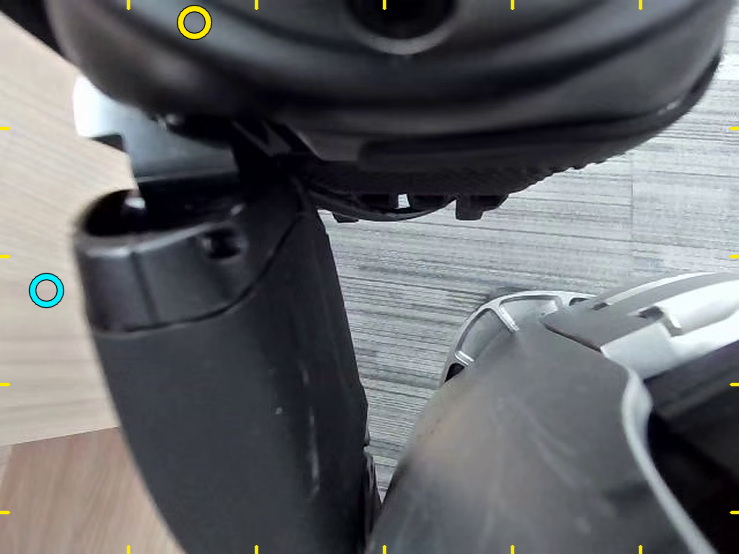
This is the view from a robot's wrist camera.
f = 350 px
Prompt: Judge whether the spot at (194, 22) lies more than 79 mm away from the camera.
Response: no

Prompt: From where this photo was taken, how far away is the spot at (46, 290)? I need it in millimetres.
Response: around 254 mm

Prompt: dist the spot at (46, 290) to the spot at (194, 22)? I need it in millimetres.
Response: around 311 mm

